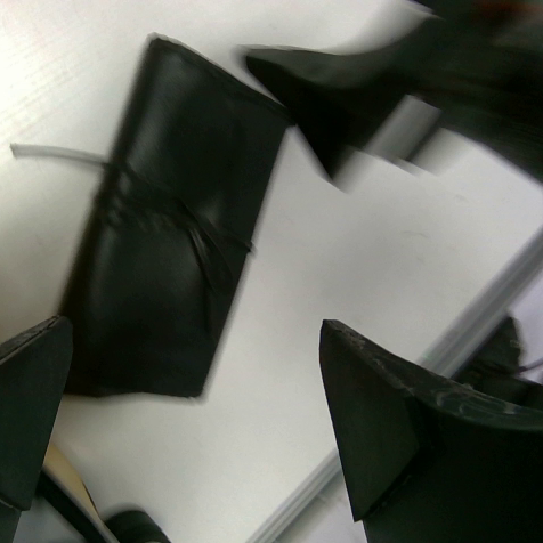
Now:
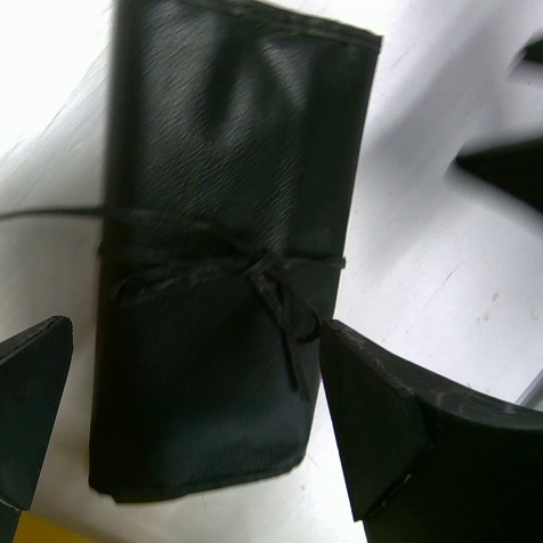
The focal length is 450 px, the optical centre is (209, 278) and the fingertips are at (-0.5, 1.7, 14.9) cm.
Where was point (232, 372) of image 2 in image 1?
[166, 299]
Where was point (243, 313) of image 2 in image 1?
[182, 258]
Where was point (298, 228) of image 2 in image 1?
[225, 213]
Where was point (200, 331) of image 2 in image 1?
[152, 262]
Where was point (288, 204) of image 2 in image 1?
[222, 194]
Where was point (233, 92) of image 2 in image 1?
[201, 117]
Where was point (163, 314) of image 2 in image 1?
[131, 241]
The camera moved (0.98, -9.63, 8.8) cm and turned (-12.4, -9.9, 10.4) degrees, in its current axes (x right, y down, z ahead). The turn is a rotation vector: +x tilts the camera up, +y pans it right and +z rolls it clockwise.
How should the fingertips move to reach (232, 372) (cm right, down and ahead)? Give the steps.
Match in image 1: (166, 299)
Lens distortion: small
With the camera's turn undone = (166, 299) rotated by (12.4, 9.9, -10.4) degrees = (239, 202)
Disparity in y = 202 − 372 = -170 px
Pixels from centre = 202 − 278 = -76 px
Depth = (focal length × move down − pixels from centre × move ahead) ÷ disparity = (450 × (-9.63) − (-76) × 8.8) ÷ (-170) = (-4333.5 − (-668.8)) ÷ (-170) = -3664.7 ÷ (-170) = 21.6 cm
Right of the camera = (x − centre x) × depth ÷ focal length = (232 − 209) × 21.6 ÷ 450 = 1.1 cm
Down from the camera = (y − centre y) × depth ÷ focal length = (372 − 278) × 21.6 ÷ 450 = 4.5 cm
Offset = (right, down, depth) − fingertips = (1.1, 4.5, 21.6) − (-0.5, 1.7, 14.9) = (1.6, 2.8, 6.7) cm
Between the fingers? no
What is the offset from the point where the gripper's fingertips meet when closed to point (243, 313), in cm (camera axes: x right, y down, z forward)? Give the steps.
Match in image 1: (182, 258)
Lens distortion: small
With the camera's turn undone = (182, 258) rotated by (12.4, 9.9, -10.4) degrees = (248, 156)
Disparity in y = 156 − 313 = -157 px
Pixels from centre = 156 − 278 = -122 px
Depth = (focal length × move down − pixels from centre × move ahead) ÷ disparity = (450 × (-9.63) − (-122) × 8.8) ÷ (-157) = (-4333.5 − (-1073.6)) ÷ (-157) = -3259.9 ÷ (-157) = 20.8 cm
Right of the camera = (x − centre x) × depth ÷ focal length = (243 − 209) × 20.8 ÷ 450 = 1.6 cm
Down from the camera = (y − centre y) × depth ÷ focal length = (313 − 278) × 20.8 ÷ 450 = 1.6 cm
Offset = (right, down, depth) − fingertips = (1.6, 1.6, 20.8) − (-0.5, 1.7, 14.9) = (2.1, -0.1, 5.9) cm
Between the fingers? no
